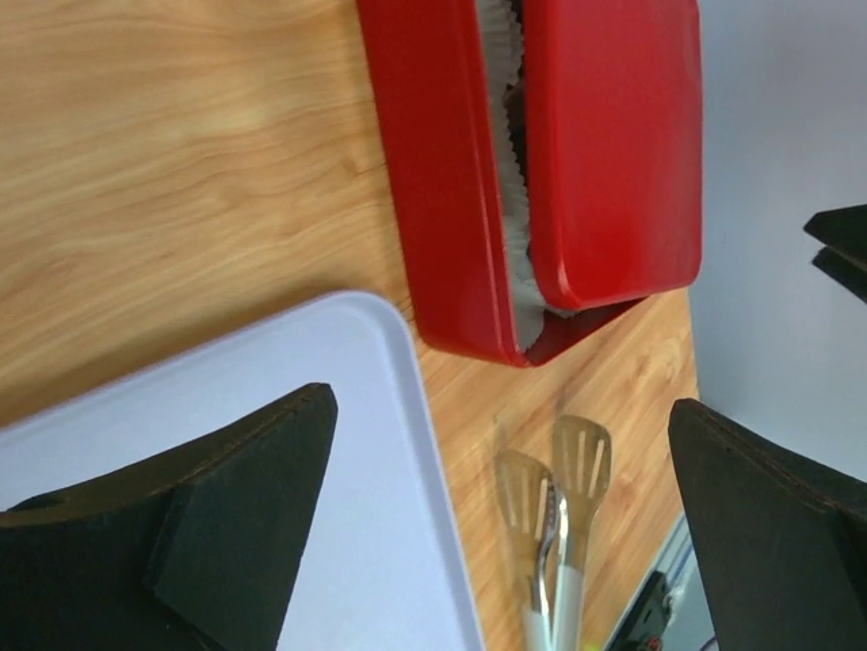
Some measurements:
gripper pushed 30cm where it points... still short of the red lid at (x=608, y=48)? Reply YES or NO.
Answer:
NO
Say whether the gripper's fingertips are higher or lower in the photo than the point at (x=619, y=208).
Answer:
lower
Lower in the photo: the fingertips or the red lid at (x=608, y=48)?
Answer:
the fingertips
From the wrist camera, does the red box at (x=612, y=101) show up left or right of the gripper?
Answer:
right
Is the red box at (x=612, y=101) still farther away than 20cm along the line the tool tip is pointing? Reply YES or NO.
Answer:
NO
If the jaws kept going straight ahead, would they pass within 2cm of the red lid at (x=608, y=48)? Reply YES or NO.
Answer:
NO
